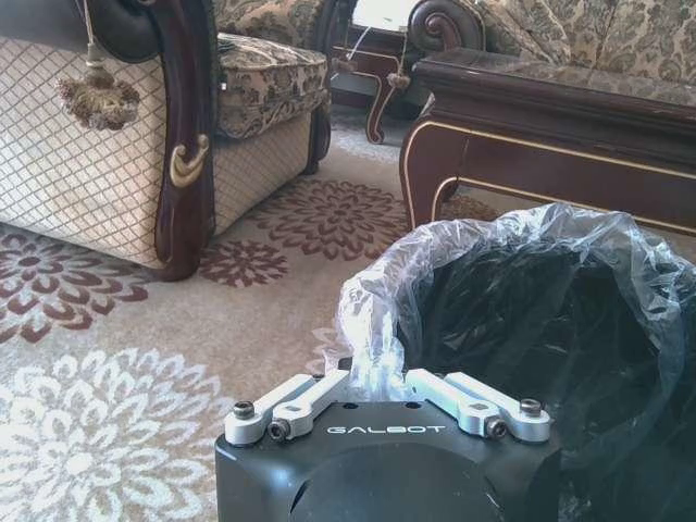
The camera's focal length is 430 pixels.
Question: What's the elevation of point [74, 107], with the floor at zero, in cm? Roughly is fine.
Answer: 40 centimetres

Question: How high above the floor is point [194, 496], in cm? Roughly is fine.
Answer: 0 centimetres

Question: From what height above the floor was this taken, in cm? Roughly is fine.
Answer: 57 centimetres

